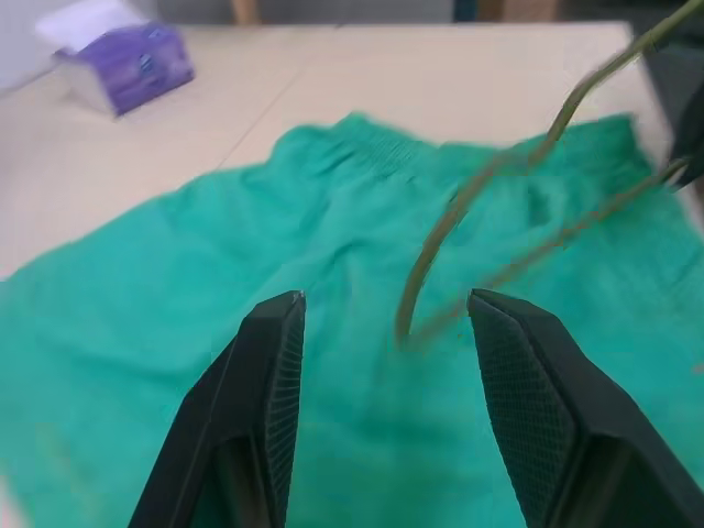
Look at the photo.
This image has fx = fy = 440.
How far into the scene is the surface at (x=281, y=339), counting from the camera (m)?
0.076

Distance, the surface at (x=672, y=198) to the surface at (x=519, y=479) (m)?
0.281

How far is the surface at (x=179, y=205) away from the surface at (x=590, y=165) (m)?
0.305

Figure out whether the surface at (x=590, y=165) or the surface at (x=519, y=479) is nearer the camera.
surface at (x=519, y=479)

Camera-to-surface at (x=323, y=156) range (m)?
0.342

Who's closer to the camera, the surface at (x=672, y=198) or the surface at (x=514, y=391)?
surface at (x=514, y=391)

